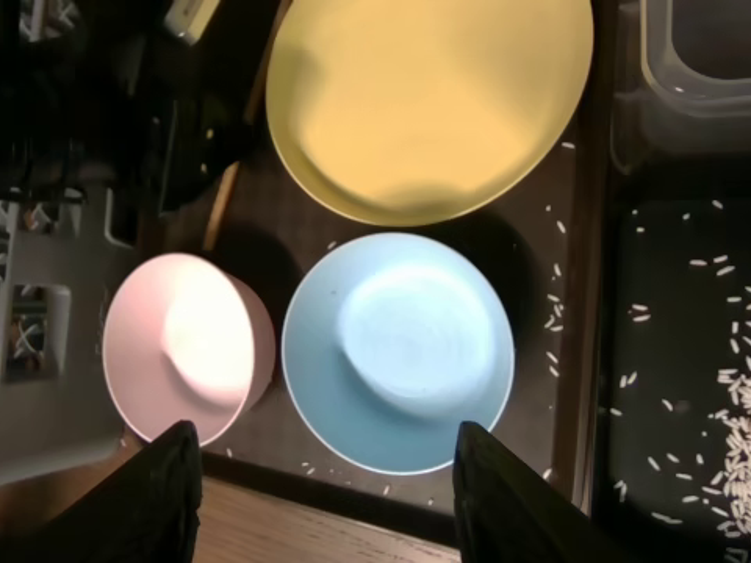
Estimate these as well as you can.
Operator: Going by the picture from the wrist, should the gripper shift up or shift down to point at the yellow plate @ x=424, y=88?
Robot: Shift up, then it points at the yellow plate.
Operator: Does the light blue bowl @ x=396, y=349 appear on the left or right relative to the tool tip?
Robot: Right, as far as I can tell.
Operator: how much to nudge the hand left or right for the yellow plate
Robot: That's 5.9 centimetres right.
